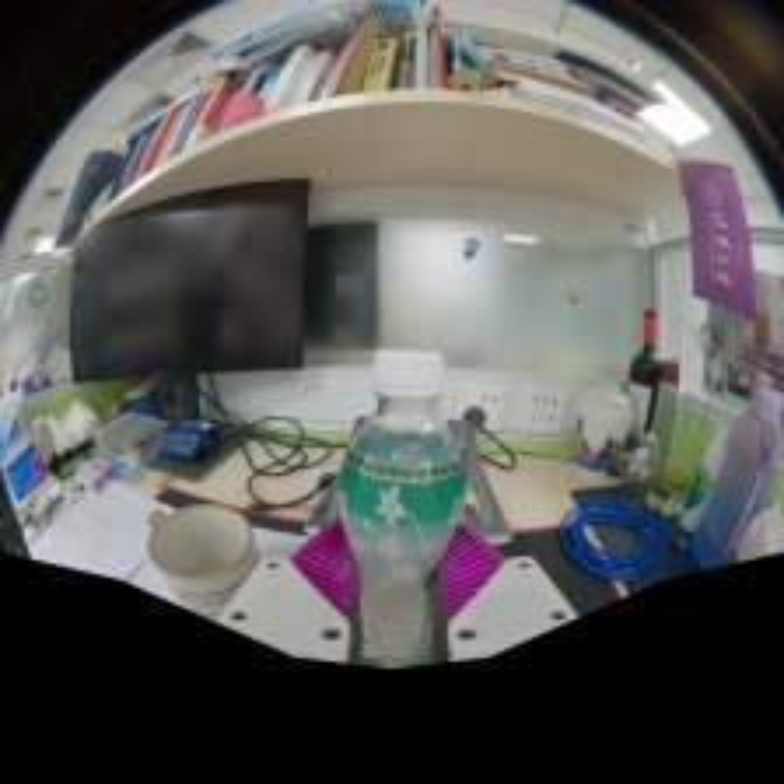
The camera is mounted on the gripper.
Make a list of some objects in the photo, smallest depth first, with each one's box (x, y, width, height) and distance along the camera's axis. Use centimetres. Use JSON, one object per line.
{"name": "white ceramic mug", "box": [147, 504, 112, 116], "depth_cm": 19.8}
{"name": "white jar", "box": [578, 385, 56, 87], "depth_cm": 37.7}
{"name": "dark wine bottle", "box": [630, 308, 32, 126], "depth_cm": 38.6}
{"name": "black computer monitor", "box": [70, 178, 242, 204], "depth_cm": 40.3}
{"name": "black cable", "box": [462, 406, 56, 66], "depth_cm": 47.6}
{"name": "black cable", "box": [200, 374, 136, 137], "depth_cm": 48.6}

